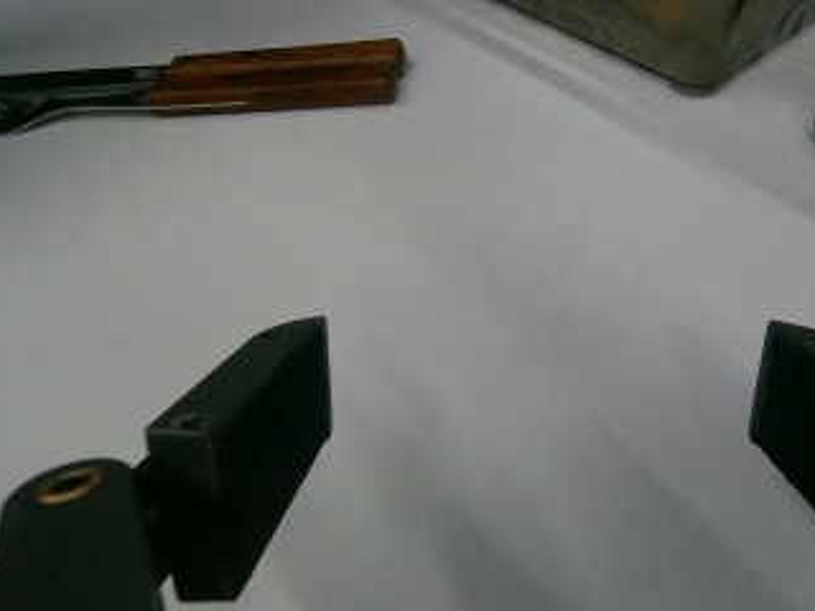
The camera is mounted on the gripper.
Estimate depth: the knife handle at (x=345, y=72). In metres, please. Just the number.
0.210
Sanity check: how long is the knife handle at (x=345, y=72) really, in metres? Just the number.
0.099
